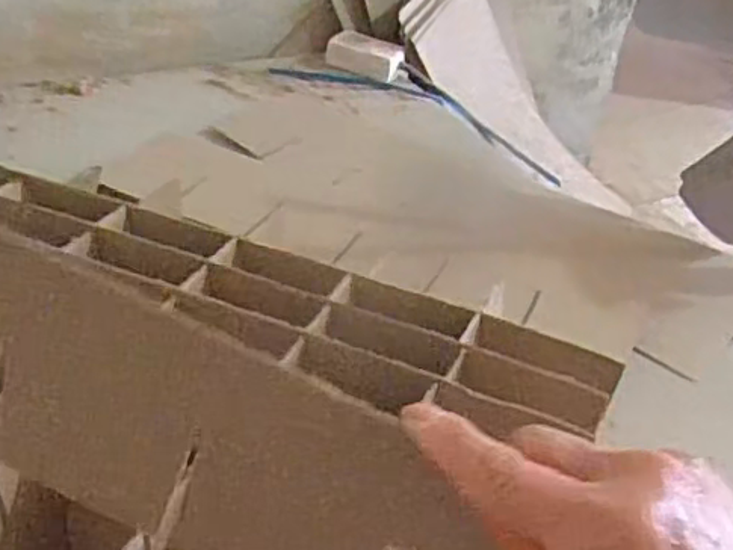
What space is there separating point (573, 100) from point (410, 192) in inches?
25.30

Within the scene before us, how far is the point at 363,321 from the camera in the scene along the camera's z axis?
19.16 inches

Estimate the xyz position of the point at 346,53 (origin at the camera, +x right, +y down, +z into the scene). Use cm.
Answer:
(-2.3, -26.1, 100.9)

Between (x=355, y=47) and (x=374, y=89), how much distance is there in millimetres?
70

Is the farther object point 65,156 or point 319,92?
point 319,92

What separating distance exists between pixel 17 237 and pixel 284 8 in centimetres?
59.6

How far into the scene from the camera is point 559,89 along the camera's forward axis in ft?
4.33

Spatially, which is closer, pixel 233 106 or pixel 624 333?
pixel 624 333

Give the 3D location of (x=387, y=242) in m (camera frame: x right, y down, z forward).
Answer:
(0.017, -0.027, 0.710)

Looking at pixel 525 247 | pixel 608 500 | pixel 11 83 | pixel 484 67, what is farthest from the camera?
pixel 484 67

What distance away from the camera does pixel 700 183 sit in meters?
0.77

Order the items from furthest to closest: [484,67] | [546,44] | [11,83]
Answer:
[546,44], [484,67], [11,83]

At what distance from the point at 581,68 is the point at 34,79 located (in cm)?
80.4

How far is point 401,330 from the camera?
0.48 m

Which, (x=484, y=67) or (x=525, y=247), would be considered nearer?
(x=525, y=247)

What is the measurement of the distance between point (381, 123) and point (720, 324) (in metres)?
0.39

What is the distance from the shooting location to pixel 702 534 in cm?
22.1

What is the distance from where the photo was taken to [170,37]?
37.63 inches

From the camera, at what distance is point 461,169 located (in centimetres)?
83.5

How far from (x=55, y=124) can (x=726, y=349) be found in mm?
632

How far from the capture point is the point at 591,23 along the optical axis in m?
1.28

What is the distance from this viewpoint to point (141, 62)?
947 mm

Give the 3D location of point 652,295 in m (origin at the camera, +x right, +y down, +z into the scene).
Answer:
(0.225, 0.016, 0.683)
